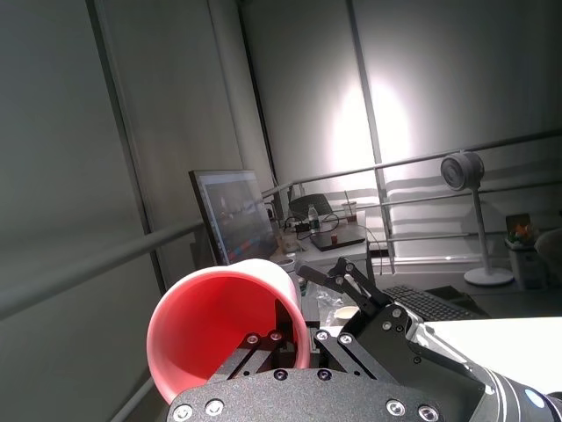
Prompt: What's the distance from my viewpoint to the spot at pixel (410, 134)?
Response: 2.86 m

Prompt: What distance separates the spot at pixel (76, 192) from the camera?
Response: 0.96 m

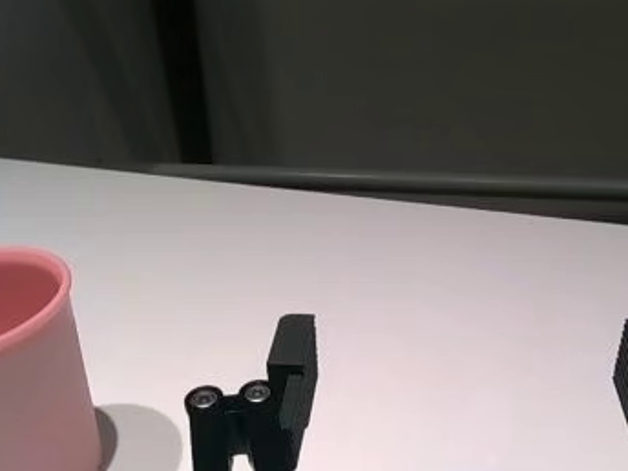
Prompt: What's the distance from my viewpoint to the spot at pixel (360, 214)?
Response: 0.46 m

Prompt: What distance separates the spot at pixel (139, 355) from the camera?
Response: 0.36 m

